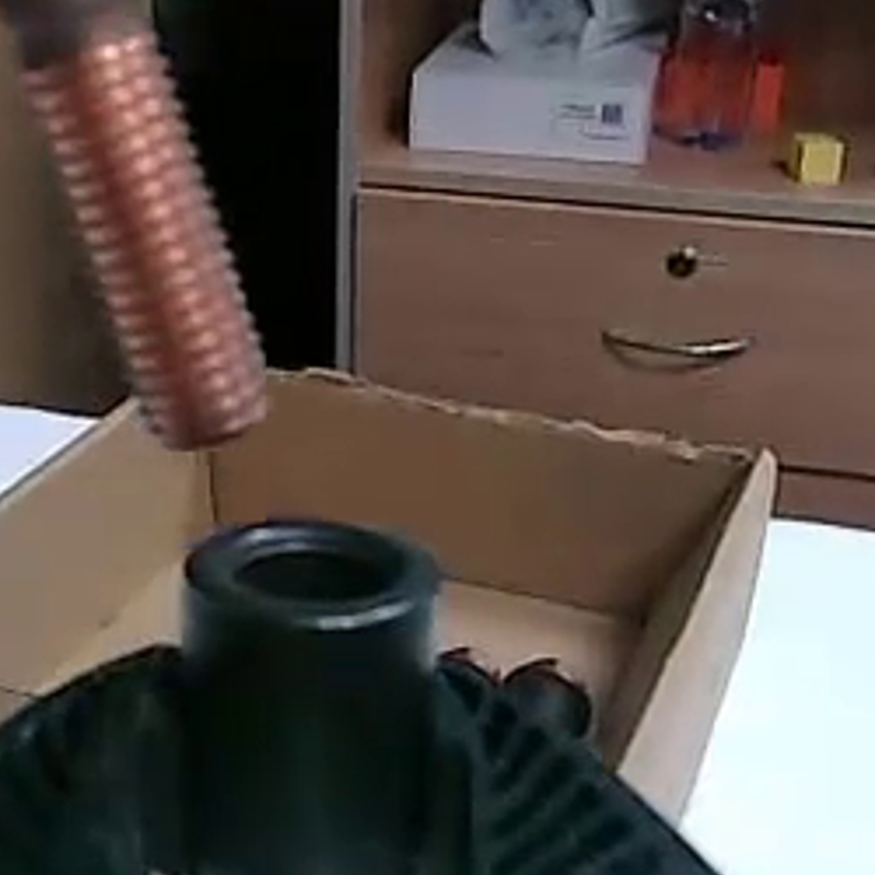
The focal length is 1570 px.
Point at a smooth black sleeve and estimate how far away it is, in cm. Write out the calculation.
Position in the image: (313, 680)
Opposite edges: (191, 779), (432, 785)
Apparent span = √((432 − 191)² + (785 − 779)²) = 241 px
Real span ≈ 2.0 cm
Distance = focal length × real span / apparent span = 1570 × 2.0 / 241 = 13.0 cm
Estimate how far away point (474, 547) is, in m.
0.47
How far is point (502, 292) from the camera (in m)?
1.44
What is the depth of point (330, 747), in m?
0.12
